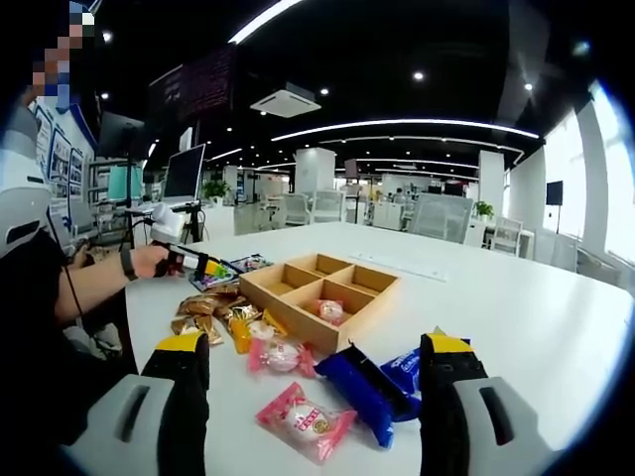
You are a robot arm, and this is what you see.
Is the pink candy seen at (305, 420) more remote from the camera than point (244, 192)? Format: JSON
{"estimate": false}

Which object has the greater depth, point (469, 256) or point (289, 101)? Format: JSON
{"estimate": "point (289, 101)"}

depth from camera for point (246, 359)
In feet, please. Format: JSON
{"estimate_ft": 0.7}

Does point (239, 200) lie farther from the camera than point (474, 315)? Format: JSON
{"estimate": true}

Find the depth of point (357, 137). In feet, please. Format: JSON
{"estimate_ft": 16.3}

What's the 3D distance the pink candy seen at (305, 420) to point (244, 192)? In feet, please. Format: JSON
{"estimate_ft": 19.3}

